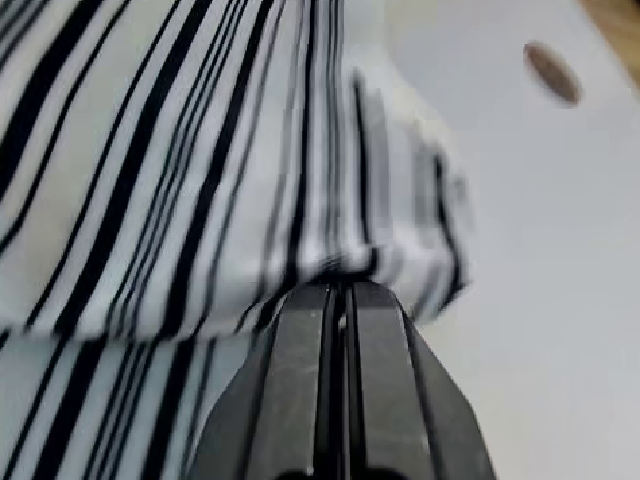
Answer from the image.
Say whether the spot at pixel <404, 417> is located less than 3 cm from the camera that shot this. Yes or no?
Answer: no
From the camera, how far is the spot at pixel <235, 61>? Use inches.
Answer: approximately 5.5 in
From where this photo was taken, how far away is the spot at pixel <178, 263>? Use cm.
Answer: approximately 9.8 cm
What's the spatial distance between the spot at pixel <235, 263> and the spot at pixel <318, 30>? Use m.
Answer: approximately 0.110 m
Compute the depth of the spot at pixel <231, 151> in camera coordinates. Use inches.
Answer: approximately 4.7 in
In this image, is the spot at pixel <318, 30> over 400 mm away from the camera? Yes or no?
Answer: no
